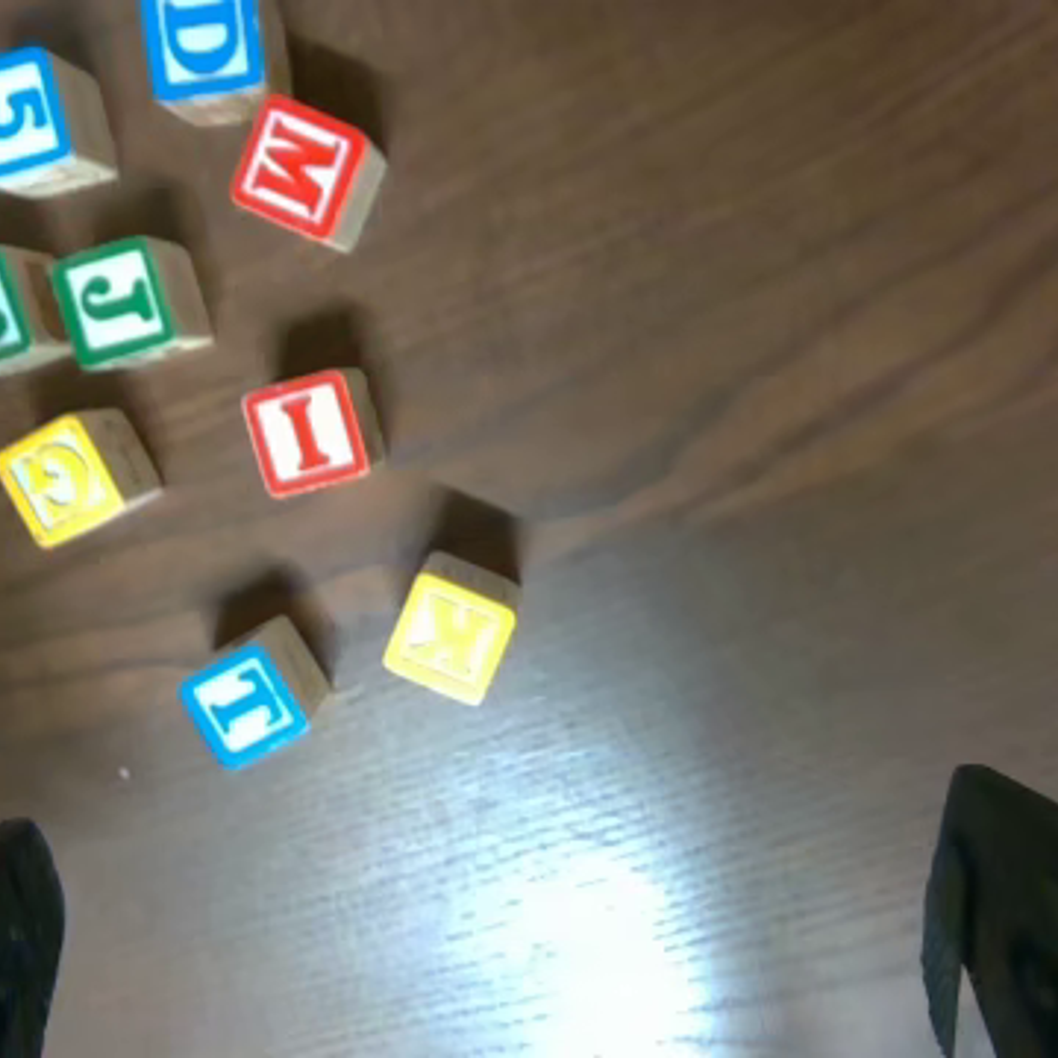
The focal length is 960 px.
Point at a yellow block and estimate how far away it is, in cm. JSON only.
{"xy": [454, 633], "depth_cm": 27.1}
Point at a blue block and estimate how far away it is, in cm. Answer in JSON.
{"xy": [245, 709], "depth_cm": 28.1}
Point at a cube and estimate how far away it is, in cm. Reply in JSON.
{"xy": [27, 101], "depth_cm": 25.5}
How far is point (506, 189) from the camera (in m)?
0.278
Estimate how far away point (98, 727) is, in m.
0.321
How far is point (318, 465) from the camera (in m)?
0.267
